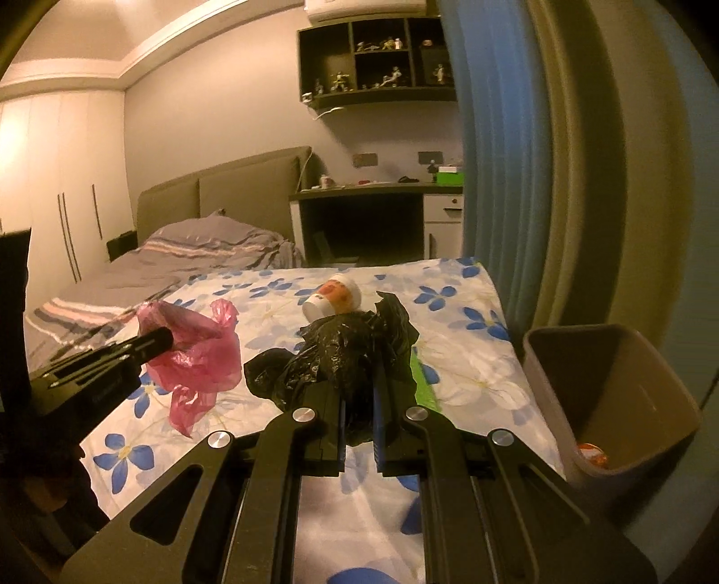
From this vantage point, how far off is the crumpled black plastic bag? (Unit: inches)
4.4 inches
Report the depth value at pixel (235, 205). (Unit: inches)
69.0 inches
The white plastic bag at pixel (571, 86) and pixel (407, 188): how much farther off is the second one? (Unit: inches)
No white plastic bag in view, so I can't say.
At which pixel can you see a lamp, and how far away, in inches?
I don't see any lamp in this image.
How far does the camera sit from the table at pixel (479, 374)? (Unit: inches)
12.2 inches
